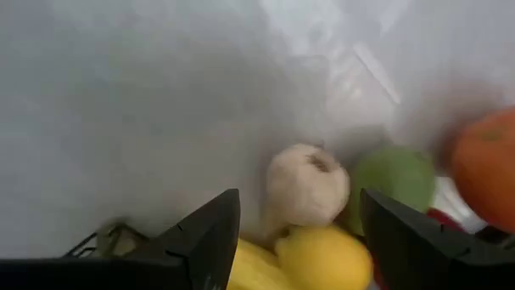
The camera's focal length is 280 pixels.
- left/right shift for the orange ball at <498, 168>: Right: 11 cm
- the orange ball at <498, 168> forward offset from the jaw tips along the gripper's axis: 4 cm
